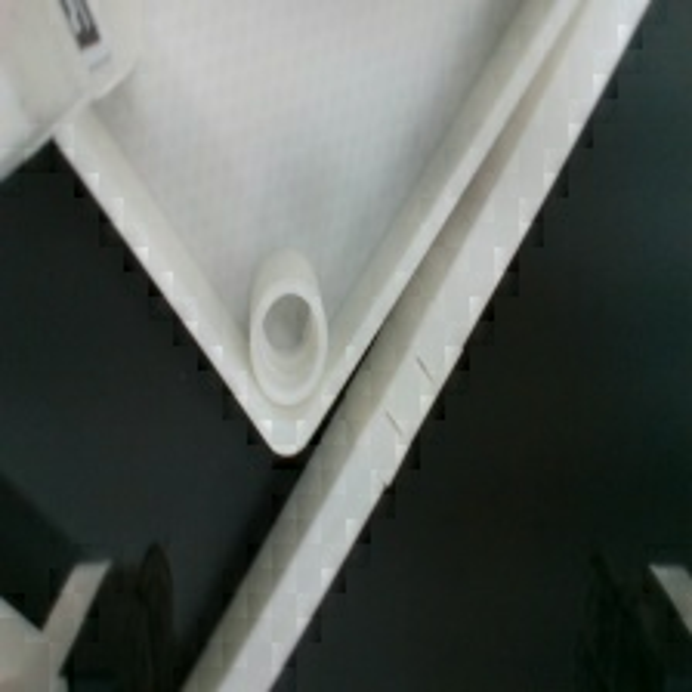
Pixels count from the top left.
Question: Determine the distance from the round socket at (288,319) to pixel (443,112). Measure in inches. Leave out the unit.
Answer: 3.6

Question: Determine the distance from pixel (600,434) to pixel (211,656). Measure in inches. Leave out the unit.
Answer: 9.1

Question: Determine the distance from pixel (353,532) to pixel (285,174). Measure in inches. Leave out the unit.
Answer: 4.0

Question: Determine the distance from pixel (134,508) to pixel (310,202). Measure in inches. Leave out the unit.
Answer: 4.9

